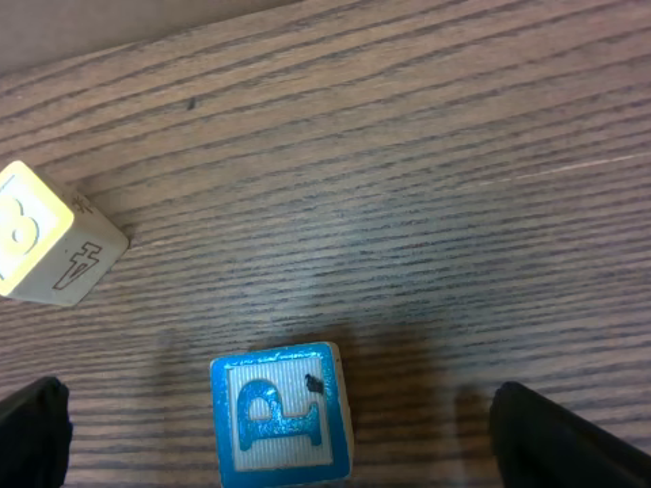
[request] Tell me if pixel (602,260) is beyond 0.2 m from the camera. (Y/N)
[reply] N
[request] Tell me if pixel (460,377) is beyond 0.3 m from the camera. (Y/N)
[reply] N
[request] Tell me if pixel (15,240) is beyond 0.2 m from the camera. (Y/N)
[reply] N
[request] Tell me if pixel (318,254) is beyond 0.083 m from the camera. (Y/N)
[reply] Y
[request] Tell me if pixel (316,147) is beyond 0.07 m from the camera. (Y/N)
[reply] Y
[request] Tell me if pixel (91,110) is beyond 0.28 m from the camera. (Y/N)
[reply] N
